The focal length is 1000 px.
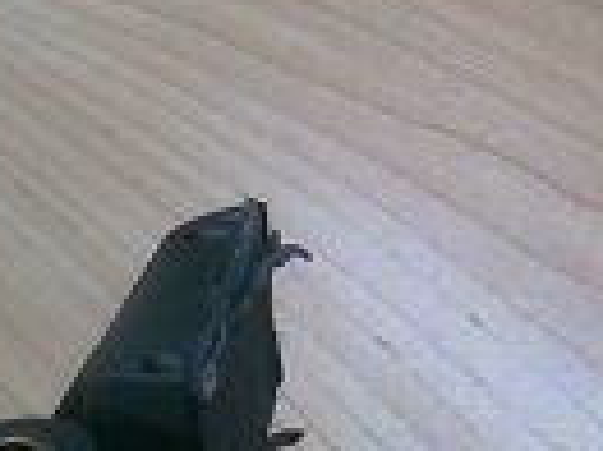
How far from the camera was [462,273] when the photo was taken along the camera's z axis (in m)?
0.191

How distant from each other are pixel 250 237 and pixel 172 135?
0.142 meters

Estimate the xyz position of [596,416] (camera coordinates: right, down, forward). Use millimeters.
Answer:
(51, 33, 167)

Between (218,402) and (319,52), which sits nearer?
(218,402)

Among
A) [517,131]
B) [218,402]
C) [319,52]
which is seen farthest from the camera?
[319,52]

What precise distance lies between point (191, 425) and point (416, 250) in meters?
0.129

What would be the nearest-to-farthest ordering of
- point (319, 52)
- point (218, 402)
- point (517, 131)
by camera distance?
point (218, 402) < point (517, 131) < point (319, 52)

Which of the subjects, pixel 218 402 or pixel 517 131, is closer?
pixel 218 402

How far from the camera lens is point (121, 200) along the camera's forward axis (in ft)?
0.752

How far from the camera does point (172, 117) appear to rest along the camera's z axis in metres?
0.239

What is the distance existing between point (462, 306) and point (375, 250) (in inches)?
0.89

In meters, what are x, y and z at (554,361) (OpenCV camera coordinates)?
(0.045, 0.024, 0.175)

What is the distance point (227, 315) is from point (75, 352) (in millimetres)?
134

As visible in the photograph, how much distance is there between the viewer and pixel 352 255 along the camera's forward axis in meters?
0.202

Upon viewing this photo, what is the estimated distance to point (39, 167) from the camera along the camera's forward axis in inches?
9.57

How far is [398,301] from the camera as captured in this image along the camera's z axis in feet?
0.632

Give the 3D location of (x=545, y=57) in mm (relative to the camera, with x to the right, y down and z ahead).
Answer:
(54, -37, 215)

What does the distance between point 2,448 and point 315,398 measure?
118 millimetres

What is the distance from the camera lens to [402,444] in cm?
17.6

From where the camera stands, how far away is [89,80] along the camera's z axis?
255 millimetres

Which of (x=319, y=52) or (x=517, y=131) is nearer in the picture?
(x=517, y=131)

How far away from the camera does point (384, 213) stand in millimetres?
205

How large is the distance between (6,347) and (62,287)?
0.054ft
